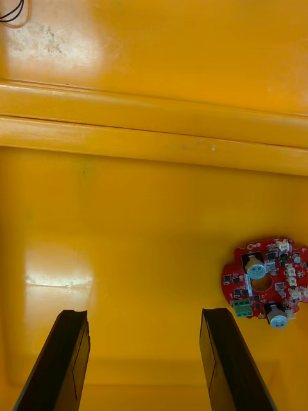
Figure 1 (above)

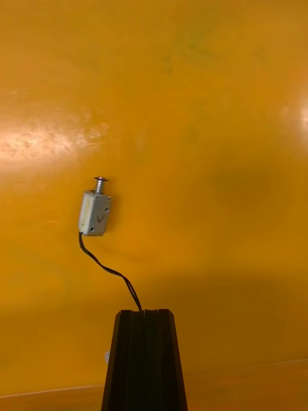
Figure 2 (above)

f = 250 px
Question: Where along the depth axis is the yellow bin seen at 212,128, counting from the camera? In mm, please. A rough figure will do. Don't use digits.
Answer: one hundred thirty-two millimetres

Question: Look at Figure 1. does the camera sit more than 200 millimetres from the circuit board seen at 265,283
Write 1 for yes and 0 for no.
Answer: 1

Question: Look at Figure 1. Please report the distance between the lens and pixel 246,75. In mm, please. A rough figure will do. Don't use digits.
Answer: one hundred eighty-five millimetres

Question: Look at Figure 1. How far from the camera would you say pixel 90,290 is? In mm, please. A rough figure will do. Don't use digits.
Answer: two hundred forty millimetres

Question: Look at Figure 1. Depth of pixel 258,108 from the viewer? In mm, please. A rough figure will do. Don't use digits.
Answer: one hundred ninety-three millimetres

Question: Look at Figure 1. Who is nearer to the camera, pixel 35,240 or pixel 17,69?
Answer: pixel 17,69

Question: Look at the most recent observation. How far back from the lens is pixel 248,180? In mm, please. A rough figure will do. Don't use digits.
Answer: one hundred thirty-six millimetres

